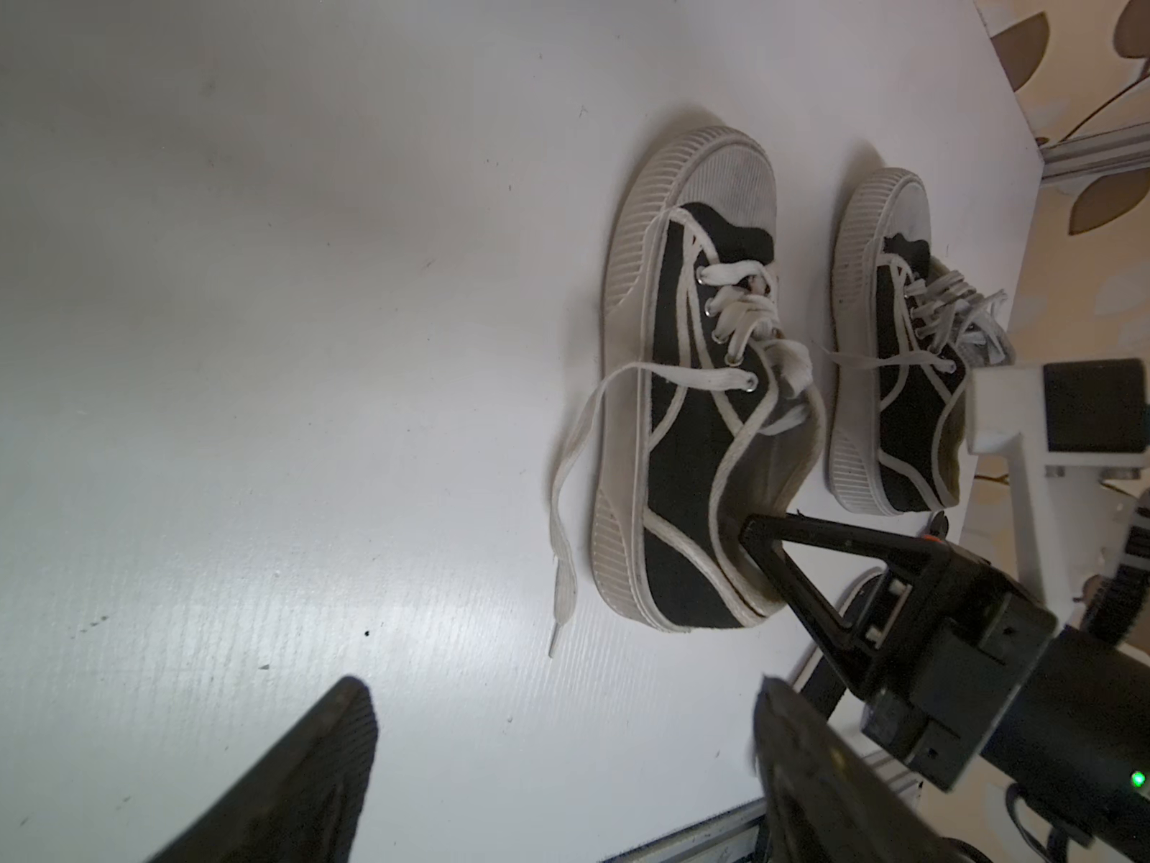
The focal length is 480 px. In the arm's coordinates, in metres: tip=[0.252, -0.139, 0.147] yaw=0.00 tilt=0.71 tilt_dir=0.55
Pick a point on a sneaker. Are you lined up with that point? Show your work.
Sneaker: at (711, 403)
Where the gripper would land if it went straight down: (375, 527)
Offset right in the picture: about 0.127 m
Offset up in the picture: about 0.047 m
Picture right, in the arm's axes = (cos(yaw), sin(yaw)) = (cos(0.00), sin(0.00)) = (1.000, 0.000)
Picture up, in the arm's axes = (-sin(yaw), cos(yaw)) = (0.000, 1.000)
Move = offset right * picture right + offset up * picture up = 0.127 * (1.000, 0.000) + 0.047 * (0.000, 1.000) = (0.127, 0.047) m
Target = tip + move = (0.252, -0.139) + (0.127, 0.047) = (0.379, -0.092) m
Length of the move = sqrt(0.127^2 + 0.047^2) = 0.135 m
Lined up (within 0.02 m)? 0.135 >= 0.02, so no
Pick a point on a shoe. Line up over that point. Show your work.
Shoe: at (918, 328)
Where the gripper would land if it went straight down: (375, 527)
Offset right in the picture: about 0.364 m
Offset up in the picture: about 0.088 m
Picture right, in the arm's axes = (cos(yaw), sin(yaw)) = (cos(0.00), sin(0.00)) = (1.000, 0.000)
Picture up, in the arm's axes = (-sin(yaw), cos(yaw)) = (0.000, 1.000)
Move = offset right * picture right + offset up * picture up = 0.364 * (1.000, 0.000) + 0.088 * (0.000, 1.000) = (0.364, 0.088) m
Target = tip + move = (0.252, -0.139) + (0.364, 0.088) = (0.616, -0.051) m
Length of the move = sqrt(0.364^2 + 0.088^2) = 0.374 m
Lined up already (within 0.02 m)? 0.374 >= 0.02, so no
